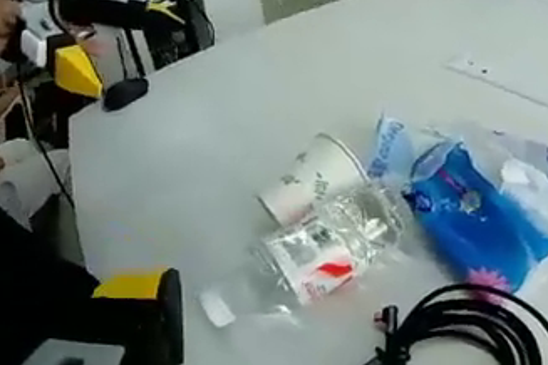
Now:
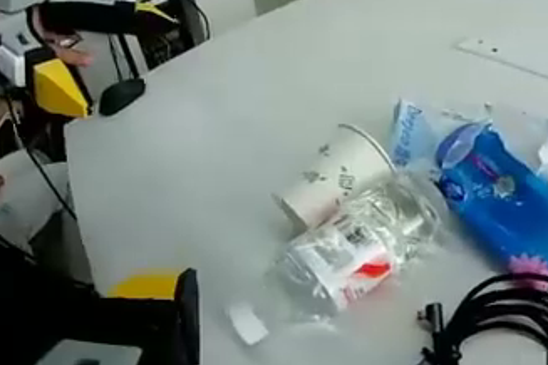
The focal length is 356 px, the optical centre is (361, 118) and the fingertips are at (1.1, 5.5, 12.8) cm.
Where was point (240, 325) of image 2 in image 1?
[209, 308]
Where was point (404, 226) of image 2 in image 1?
[369, 232]
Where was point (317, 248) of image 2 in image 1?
[284, 244]
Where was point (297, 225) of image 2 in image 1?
[272, 223]
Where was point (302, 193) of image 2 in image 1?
[278, 194]
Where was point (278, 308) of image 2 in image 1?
[245, 297]
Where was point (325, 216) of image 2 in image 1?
[297, 217]
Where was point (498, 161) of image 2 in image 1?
[466, 178]
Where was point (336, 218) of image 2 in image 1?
[305, 219]
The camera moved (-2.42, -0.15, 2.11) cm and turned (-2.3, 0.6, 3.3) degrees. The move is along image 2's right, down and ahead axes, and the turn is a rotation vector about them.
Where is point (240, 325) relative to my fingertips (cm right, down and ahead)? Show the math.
Same point in image 1: (209, 308)
Lens distortion: too large to triangulate
Estimated depth: about 19.8 cm
Right of the camera: about -8.1 cm
Down from the camera: about 13.9 cm
From the fingertips = (right, down, depth) - fingertips = (-8.1, 13.9, 19.8) - (1.1, 5.5, 12.8) = (-9.2, 8.4, 7.0) cm
Between the fingers? no
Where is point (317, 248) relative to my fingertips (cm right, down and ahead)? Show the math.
Same point in image 1: (284, 244)
Lens distortion: too large to triangulate
Estimated depth: about 22.2 cm
Right of the camera: about -2.9 cm
Down from the camera: about 8.6 cm
From the fingertips = (right, down, depth) - fingertips = (-2.9, 8.6, 22.2) - (1.1, 5.5, 12.8) = (-4.0, 3.1, 9.4) cm
Between the fingers? no
